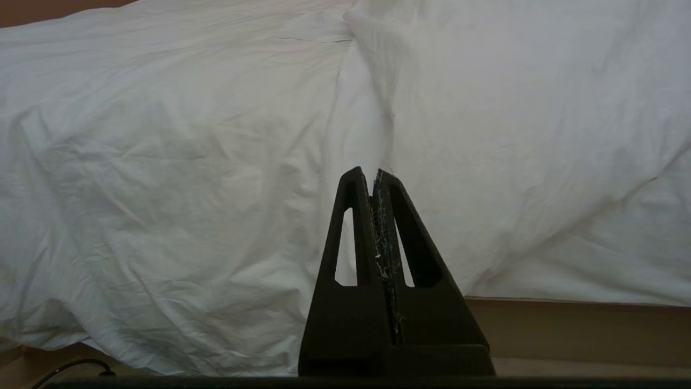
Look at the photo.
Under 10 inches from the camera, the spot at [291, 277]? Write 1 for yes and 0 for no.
0
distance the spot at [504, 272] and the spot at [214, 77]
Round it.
18 inches
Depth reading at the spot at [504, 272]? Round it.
18 inches
